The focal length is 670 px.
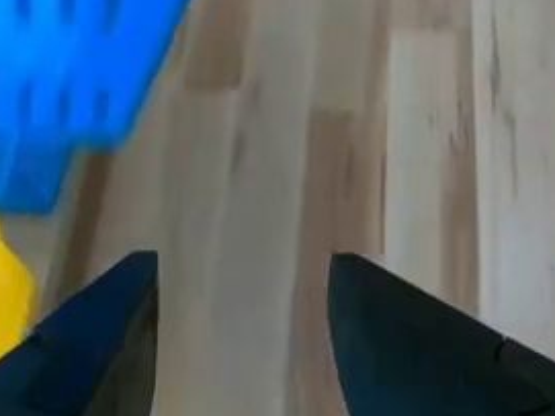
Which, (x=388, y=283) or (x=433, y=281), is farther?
(x=433, y=281)

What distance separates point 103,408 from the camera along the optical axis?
64 millimetres

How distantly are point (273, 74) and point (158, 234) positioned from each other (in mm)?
119

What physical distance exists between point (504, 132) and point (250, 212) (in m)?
0.138

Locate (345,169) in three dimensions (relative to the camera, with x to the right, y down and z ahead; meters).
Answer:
(0.035, -0.022, 0.367)

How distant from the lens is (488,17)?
38.1cm

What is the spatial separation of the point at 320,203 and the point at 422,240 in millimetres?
56

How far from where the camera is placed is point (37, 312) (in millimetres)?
331

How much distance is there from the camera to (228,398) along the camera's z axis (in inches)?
13.16

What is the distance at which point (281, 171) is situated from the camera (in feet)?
1.231

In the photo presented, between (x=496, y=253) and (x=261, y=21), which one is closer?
(x=496, y=253)

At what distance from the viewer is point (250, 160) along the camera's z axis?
1.255 feet

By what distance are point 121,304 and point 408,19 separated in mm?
348

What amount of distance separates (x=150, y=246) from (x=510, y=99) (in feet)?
0.688

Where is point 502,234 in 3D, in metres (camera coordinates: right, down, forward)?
(0.106, 0.012, 0.333)

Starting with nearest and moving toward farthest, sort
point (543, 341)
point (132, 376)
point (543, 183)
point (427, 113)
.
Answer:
point (132, 376)
point (543, 341)
point (543, 183)
point (427, 113)

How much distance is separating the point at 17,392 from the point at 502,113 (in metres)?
0.334

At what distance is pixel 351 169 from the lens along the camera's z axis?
1.199ft

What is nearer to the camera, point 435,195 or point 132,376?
point 132,376

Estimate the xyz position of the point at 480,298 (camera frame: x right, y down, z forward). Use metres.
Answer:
(0.093, 0.041, 0.324)

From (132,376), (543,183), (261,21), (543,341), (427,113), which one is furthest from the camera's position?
(261,21)

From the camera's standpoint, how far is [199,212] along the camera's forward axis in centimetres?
37.9

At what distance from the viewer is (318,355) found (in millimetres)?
332
